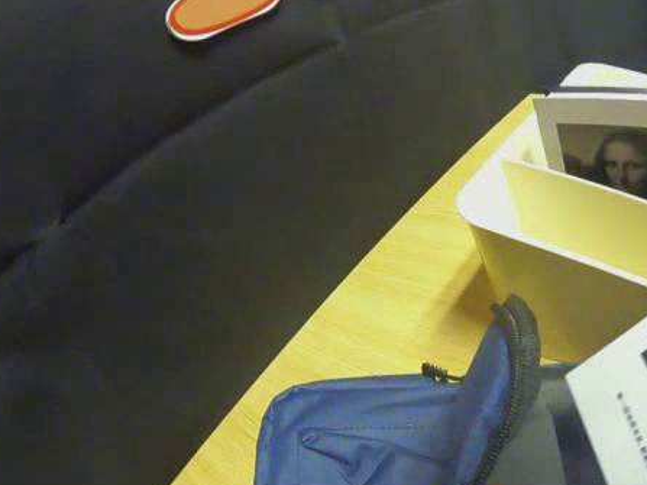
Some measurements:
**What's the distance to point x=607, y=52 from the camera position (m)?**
0.838 m

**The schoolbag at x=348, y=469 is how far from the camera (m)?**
0.313 m

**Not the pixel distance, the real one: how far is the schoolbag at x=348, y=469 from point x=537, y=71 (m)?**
0.865 m

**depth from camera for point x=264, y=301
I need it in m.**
0.535 m

